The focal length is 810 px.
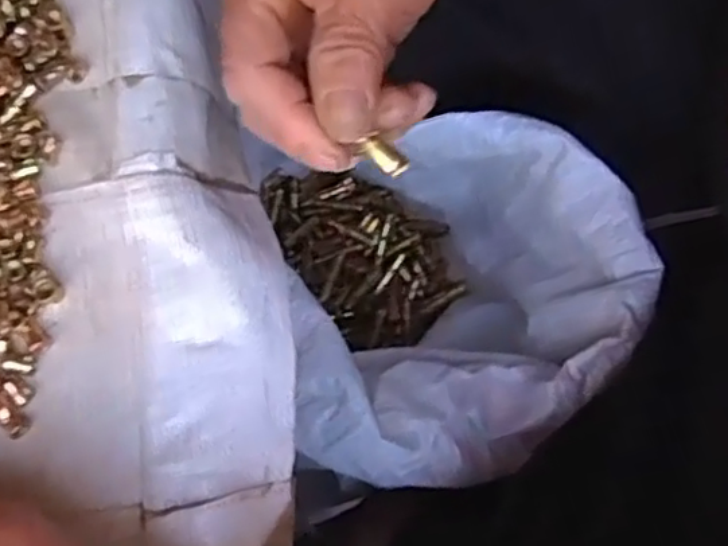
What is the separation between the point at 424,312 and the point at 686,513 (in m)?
0.30

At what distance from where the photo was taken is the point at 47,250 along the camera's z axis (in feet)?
1.03

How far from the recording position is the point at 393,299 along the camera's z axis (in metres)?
0.67

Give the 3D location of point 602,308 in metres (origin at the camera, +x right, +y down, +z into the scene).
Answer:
(0.134, 0.021, 0.479)

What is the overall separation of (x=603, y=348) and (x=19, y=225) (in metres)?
0.31

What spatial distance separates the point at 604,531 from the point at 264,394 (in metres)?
0.19

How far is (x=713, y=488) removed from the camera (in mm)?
402

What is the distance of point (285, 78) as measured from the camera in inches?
10.34

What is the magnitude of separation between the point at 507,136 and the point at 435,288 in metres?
0.20

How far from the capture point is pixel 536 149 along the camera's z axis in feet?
1.64

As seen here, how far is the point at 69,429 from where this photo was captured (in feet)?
1.00

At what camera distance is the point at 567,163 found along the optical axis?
19.41 inches

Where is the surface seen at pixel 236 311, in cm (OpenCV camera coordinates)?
(-5.2, 1.5, 31.7)

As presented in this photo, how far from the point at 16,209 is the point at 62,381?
0.07 m

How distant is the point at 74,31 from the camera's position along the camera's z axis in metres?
0.33

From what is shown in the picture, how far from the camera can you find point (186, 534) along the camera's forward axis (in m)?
0.30

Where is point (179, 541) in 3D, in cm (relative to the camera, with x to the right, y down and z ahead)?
(-7.1, 10.2, 29.9)
